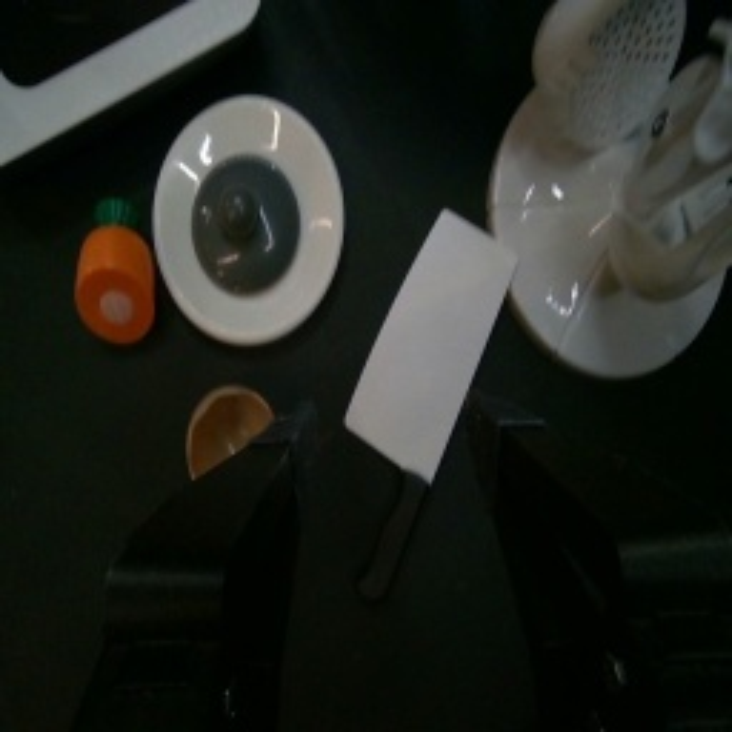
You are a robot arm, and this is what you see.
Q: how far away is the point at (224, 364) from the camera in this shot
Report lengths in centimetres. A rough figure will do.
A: Around 23 centimetres.
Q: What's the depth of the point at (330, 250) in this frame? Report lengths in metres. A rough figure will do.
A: Its depth is about 0.23 metres.
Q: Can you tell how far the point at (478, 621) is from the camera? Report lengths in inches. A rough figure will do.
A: 9 inches.
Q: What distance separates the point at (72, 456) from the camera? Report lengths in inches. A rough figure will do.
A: Around 9 inches.
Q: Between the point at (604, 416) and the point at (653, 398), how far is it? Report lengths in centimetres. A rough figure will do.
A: Estimated: 3 centimetres.
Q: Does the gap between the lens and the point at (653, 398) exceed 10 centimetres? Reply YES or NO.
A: YES
